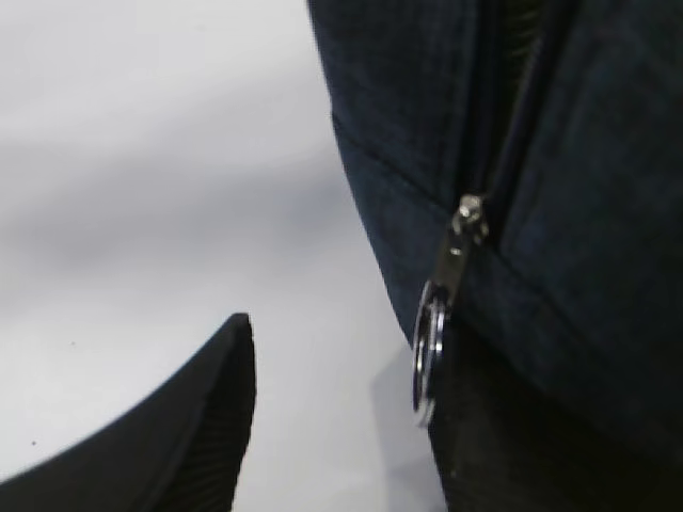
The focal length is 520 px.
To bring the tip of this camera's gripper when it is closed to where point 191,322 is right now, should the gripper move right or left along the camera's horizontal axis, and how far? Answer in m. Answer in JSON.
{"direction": "left", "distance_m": 0.057}

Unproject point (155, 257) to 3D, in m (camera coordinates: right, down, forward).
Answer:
(-0.080, 0.009, 0.223)

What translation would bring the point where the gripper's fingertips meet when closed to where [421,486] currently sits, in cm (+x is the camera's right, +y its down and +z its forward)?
(2.4, 4.8, 3.4)

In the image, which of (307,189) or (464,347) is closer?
(464,347)

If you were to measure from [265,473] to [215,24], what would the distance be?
0.273 metres

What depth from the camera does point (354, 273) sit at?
204mm

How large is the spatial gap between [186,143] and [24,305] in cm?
10.3

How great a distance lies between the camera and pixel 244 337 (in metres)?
0.105

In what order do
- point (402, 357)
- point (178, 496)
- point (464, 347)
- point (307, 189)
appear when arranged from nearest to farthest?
point (178, 496), point (464, 347), point (402, 357), point (307, 189)

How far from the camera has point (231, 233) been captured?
0.740 feet

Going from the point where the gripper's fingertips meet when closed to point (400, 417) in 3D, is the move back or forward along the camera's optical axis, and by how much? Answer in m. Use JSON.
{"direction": "forward", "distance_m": 0.047}

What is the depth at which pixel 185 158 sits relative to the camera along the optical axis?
25.9 cm

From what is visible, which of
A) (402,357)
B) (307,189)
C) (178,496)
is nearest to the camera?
(178,496)

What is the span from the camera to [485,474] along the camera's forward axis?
3.15 inches

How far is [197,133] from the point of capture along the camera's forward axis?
0.269 meters

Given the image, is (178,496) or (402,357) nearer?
(178,496)

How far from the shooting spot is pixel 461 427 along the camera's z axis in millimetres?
93

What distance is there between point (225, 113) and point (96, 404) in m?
0.155

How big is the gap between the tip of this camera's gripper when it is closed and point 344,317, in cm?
7.2

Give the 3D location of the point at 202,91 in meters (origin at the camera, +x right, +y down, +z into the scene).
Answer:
(-0.078, -0.080, 0.291)

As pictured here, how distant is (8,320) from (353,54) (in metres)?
0.197

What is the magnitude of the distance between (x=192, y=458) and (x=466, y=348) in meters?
0.051

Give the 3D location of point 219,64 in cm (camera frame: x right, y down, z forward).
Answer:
(-7.2, -9.9, 30.4)

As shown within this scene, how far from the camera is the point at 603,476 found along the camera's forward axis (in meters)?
0.062

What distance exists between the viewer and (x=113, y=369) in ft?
0.637

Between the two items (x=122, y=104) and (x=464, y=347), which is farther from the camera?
(x=122, y=104)

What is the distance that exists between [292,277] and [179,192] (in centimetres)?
7.7
